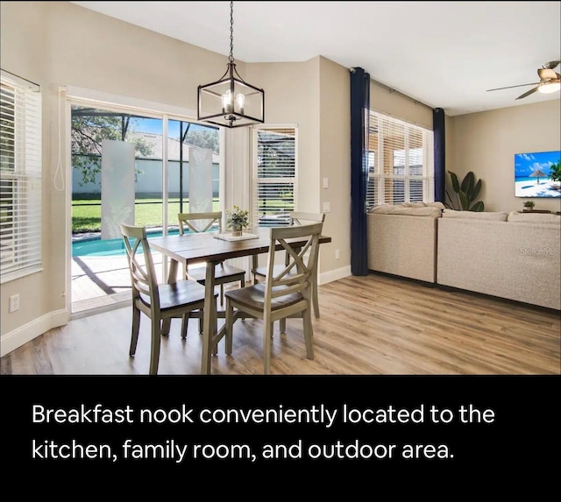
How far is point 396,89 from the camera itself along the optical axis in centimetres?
370

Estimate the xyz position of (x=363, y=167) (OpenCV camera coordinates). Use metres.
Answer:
(0.95, -0.95, 3.68)

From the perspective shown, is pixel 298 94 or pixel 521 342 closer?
pixel 521 342

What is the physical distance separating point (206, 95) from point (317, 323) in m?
2.51

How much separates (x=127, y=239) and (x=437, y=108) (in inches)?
128

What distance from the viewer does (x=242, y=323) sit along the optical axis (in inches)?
92.6

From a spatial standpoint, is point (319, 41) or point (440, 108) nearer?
point (319, 41)

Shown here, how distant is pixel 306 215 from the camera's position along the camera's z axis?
2.89 m

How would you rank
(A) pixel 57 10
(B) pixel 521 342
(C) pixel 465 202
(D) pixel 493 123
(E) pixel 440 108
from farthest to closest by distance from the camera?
(E) pixel 440 108 → (C) pixel 465 202 → (D) pixel 493 123 → (B) pixel 521 342 → (A) pixel 57 10

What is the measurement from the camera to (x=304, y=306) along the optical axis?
6.17ft

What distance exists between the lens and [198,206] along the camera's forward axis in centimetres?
330

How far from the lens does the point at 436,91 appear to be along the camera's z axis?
2859mm

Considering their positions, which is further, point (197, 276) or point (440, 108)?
point (440, 108)

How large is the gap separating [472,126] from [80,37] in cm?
247

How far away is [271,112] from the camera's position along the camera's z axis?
3512 mm

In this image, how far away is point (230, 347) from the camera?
1.89m

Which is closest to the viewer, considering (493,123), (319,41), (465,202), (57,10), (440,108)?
(57,10)

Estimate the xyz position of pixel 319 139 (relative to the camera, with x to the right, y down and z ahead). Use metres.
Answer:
(0.41, -1.17, 3.38)

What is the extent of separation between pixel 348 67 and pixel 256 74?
0.99 metres

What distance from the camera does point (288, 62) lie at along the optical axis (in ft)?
11.0

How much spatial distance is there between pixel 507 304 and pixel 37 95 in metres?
3.24

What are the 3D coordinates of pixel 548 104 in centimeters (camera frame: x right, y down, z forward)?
(107, -58, 128)

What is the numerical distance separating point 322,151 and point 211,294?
2.30 metres
